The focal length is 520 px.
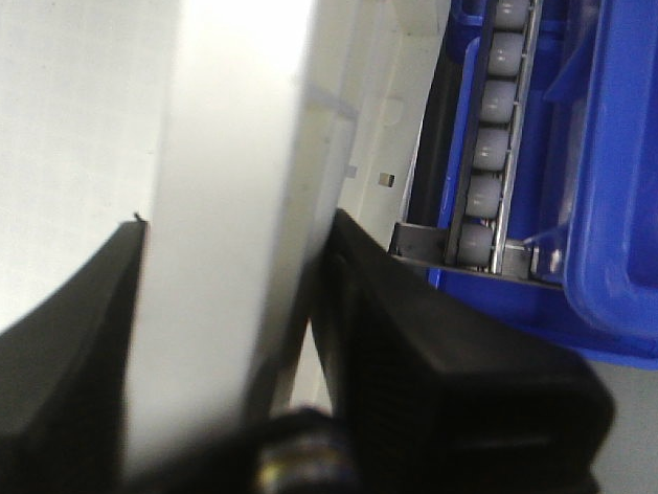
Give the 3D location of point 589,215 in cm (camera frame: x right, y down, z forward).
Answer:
(9.8, -1.2, 19.6)

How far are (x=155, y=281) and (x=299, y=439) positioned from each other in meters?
0.03

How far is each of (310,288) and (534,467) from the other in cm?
5.6

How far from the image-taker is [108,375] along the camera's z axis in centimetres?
7.7

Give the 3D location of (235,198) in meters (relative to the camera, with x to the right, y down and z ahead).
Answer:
(-0.013, -0.007, 0.070)

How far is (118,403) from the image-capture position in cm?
8.2

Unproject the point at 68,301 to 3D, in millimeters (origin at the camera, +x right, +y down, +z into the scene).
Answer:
(-40, 8, 81)

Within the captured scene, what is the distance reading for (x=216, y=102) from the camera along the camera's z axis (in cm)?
6.8

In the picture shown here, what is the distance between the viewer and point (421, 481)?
6.3cm

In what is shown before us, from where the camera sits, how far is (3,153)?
1.018 feet

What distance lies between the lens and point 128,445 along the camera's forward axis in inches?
2.96

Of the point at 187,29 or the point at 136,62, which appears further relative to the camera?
the point at 136,62

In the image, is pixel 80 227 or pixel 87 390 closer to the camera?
pixel 87 390

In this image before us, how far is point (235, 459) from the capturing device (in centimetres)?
6.1

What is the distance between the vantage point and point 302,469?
2.27 inches

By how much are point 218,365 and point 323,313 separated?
4.1 cm

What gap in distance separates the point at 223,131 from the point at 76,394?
0.04 m

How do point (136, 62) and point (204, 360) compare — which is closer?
point (204, 360)

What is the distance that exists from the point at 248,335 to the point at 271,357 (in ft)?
0.04

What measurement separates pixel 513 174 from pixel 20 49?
32.2 centimetres

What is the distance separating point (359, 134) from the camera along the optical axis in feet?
1.07
